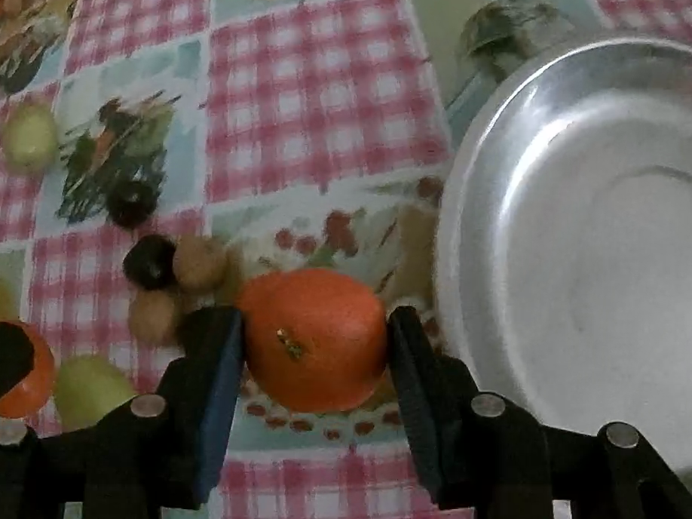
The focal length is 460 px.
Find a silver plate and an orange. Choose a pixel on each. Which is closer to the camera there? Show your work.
Silver plate: pixel (642, 246), depth: about 17.5 cm
Orange: pixel (315, 323), depth: about 10.9 cm
Depths: 10.9 < 17.5
Closer to the camera: orange
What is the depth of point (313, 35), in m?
0.261
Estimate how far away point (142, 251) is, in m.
0.206
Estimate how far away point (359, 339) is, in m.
0.109
